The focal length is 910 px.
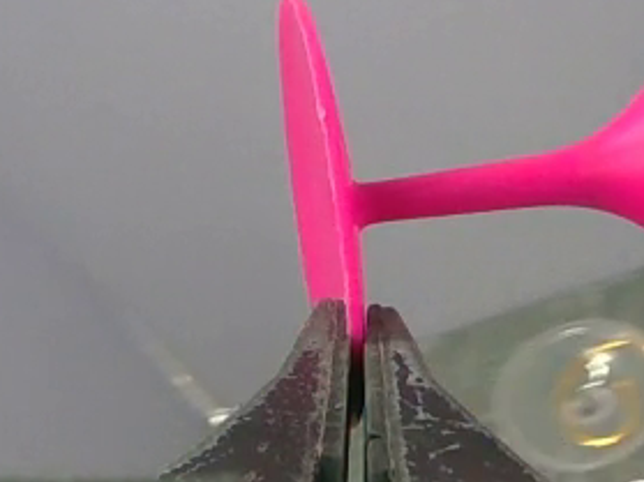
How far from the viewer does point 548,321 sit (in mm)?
802

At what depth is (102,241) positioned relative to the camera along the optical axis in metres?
0.73

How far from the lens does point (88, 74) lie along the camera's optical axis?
24.37 inches

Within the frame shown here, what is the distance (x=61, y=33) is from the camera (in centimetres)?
59.5

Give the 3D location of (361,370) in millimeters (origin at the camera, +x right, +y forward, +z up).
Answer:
(5, 119, -17)

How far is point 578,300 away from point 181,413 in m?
0.37

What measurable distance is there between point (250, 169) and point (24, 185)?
168mm

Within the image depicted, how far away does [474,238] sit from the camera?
76.5 centimetres

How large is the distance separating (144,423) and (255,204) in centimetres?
20.4

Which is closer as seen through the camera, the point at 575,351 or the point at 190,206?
the point at 575,351

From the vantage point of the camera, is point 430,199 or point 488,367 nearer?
point 430,199

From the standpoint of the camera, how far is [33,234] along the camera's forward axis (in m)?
0.69

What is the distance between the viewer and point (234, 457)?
8.7cm

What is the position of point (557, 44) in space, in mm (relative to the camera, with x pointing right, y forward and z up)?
(168, 634, 141)

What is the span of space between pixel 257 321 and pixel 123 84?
274 millimetres

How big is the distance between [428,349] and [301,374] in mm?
736

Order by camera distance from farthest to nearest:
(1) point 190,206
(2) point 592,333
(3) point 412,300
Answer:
(3) point 412,300, (1) point 190,206, (2) point 592,333

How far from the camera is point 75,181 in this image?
68.3 centimetres

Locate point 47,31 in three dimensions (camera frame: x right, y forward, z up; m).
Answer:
(-0.179, 0.593, 0.137)

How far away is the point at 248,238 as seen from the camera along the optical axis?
0.74m

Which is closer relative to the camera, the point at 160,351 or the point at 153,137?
the point at 153,137

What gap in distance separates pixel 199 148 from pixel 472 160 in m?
0.21

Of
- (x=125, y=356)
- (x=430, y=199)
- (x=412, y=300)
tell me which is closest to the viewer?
(x=430, y=199)
